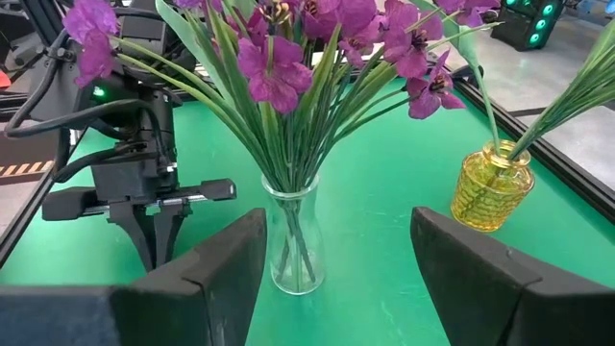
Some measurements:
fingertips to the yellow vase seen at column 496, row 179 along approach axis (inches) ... 8.1
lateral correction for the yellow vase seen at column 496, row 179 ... right
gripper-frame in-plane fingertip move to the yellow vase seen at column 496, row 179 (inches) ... right 7.4; down 2.6
